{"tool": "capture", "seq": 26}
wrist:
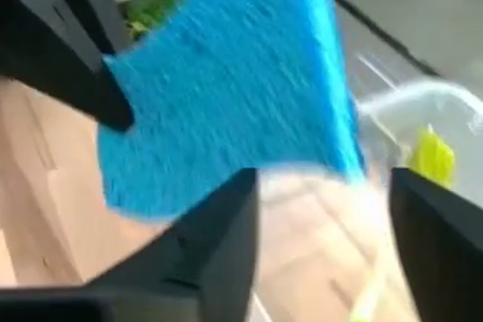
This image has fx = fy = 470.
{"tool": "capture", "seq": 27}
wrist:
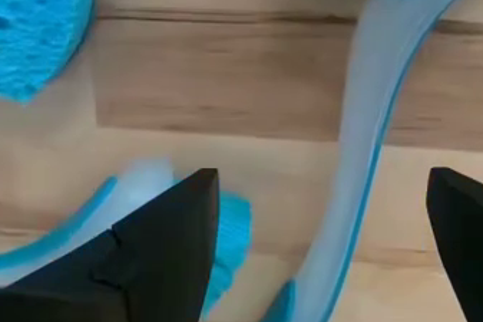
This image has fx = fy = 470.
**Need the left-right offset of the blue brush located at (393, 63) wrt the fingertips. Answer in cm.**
right 2.1 cm

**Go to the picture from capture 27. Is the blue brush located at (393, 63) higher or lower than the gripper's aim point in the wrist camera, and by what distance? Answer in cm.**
up 1.9 cm

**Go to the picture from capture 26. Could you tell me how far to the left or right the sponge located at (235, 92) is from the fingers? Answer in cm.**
left 2.7 cm

